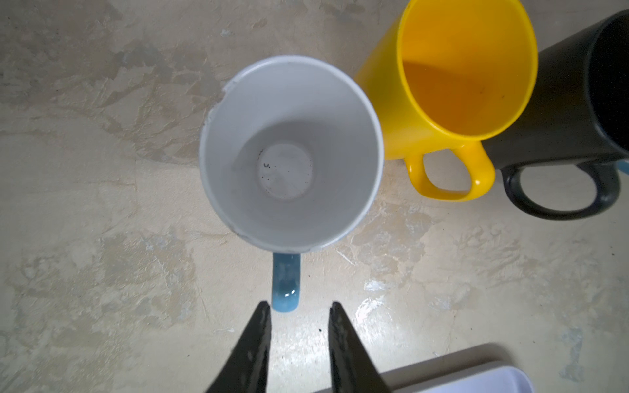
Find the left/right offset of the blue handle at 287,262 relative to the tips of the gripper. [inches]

0.3 inches to the left

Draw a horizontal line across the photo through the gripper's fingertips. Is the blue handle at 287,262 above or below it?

above

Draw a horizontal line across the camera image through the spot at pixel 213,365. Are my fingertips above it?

yes

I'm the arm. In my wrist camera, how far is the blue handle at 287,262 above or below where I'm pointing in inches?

0.3 inches up

